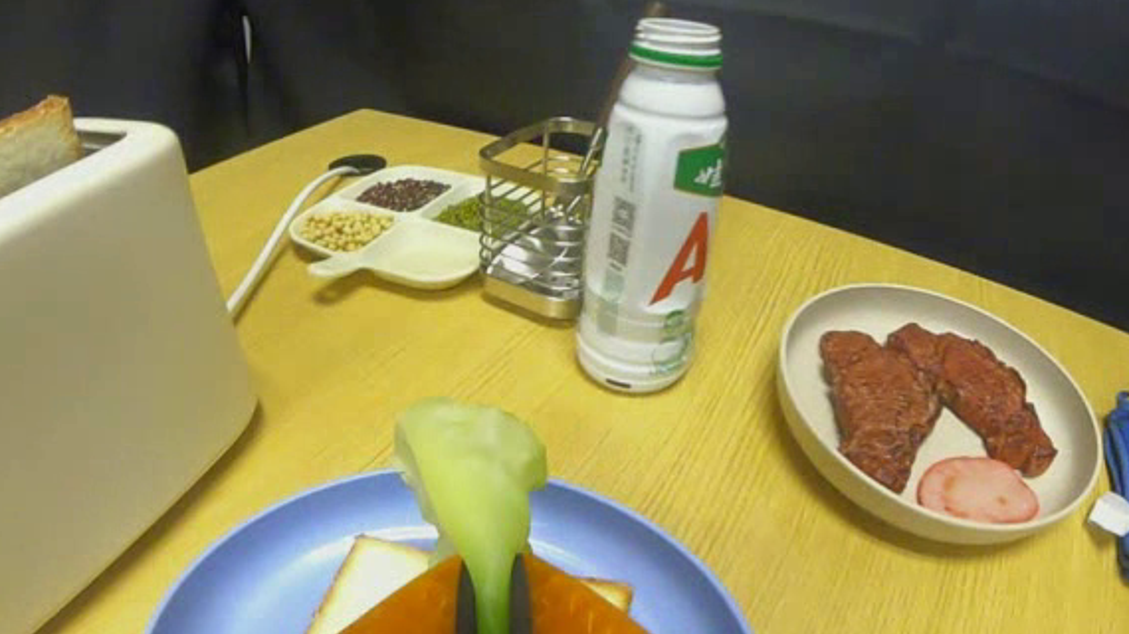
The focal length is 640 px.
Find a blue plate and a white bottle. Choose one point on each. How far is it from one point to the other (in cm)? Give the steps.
Blue plate: pixel (236, 609), depth ~ 20.6 cm
White bottle: pixel (658, 179), depth ~ 26.4 cm
Offset in the image plane ~ 26.2 cm
Depth offset = 26.4 - 20.6 = 5.8 cm
Straight-line distance = sqrt(offset in the image plane**2 + depth offset**2) = sqrt(26.2**2 + 5.8**2) = 26.8 cm
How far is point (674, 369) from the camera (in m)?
0.328
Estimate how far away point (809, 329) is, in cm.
34.7
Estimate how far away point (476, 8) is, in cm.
61.9
